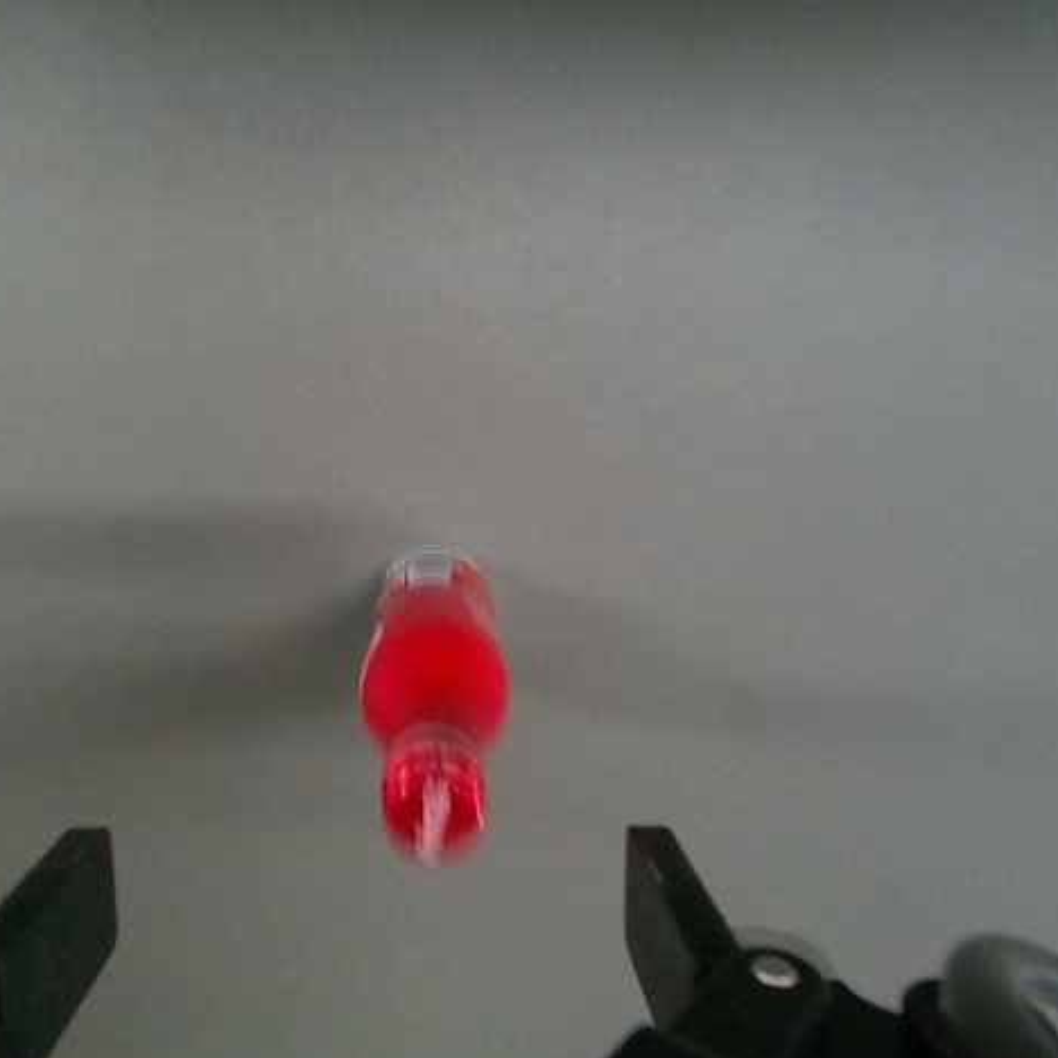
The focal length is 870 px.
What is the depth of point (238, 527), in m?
0.373
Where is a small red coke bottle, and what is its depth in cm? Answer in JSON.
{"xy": [437, 679], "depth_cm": 25.7}
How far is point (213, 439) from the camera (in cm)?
36.3
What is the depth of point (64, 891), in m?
0.124
